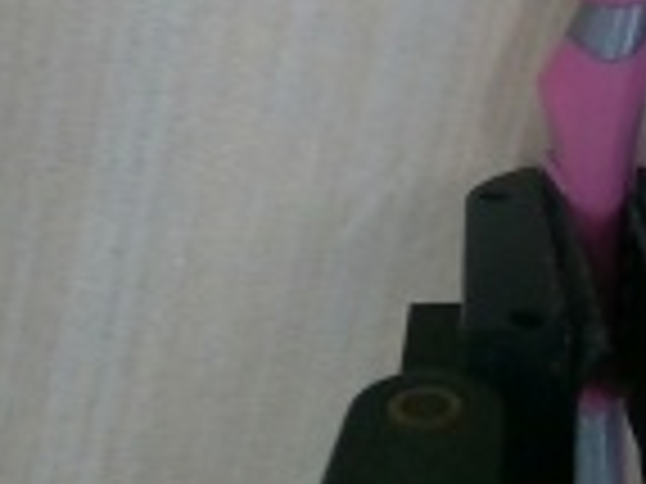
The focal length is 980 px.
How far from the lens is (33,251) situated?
12.1cm

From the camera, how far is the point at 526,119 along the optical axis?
0.10 m

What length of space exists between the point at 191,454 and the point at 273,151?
39 mm

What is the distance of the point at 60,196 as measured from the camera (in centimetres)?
11.8

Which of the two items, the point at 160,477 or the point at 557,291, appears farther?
the point at 160,477

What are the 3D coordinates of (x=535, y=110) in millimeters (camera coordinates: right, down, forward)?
(22, -13, 98)

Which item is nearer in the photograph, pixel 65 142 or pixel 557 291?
pixel 557 291

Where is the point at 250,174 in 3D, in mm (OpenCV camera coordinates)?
(-8, -8, 113)

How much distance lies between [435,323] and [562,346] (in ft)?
0.05

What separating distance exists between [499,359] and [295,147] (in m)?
0.04

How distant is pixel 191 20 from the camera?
0.11m

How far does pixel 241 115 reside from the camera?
0.366 ft

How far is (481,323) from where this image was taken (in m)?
0.07

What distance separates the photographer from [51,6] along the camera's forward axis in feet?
0.37

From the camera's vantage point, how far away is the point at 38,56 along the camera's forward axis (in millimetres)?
114

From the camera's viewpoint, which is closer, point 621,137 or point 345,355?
point 621,137

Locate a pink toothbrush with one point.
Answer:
(616, 79)

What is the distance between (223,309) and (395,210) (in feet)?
0.08
